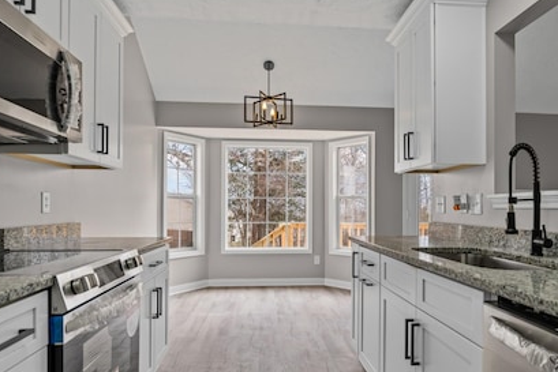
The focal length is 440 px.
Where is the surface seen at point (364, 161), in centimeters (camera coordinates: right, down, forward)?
(118, -33, 588)

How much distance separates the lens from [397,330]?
2097mm

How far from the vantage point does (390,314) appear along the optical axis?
7.24 feet

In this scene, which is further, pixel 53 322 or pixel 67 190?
pixel 67 190

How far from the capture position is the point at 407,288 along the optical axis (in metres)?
1.95

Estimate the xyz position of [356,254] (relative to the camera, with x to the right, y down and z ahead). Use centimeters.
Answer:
(56, 49, 307)

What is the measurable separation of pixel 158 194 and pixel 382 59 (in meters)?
3.17

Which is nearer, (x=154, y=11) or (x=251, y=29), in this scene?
(x=154, y=11)

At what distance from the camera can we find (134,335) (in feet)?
6.95

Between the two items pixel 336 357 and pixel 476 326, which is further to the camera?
pixel 336 357

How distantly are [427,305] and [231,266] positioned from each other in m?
4.67

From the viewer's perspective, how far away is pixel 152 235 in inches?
209

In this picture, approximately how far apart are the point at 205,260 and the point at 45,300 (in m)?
4.83

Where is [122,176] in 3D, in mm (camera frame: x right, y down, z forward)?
(-1499, -84, 4309)

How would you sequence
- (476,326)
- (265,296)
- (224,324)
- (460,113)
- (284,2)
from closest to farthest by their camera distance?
(476,326) → (460,113) → (284,2) → (224,324) → (265,296)

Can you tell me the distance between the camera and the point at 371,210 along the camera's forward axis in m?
5.59

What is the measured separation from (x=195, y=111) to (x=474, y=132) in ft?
12.4

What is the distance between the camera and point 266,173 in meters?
6.27

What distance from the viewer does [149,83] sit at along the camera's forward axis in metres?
5.29

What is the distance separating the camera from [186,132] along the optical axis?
587 centimetres

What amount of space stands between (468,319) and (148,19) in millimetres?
4397

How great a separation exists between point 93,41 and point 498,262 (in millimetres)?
2574

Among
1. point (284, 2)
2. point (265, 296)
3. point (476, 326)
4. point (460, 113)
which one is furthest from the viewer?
point (265, 296)
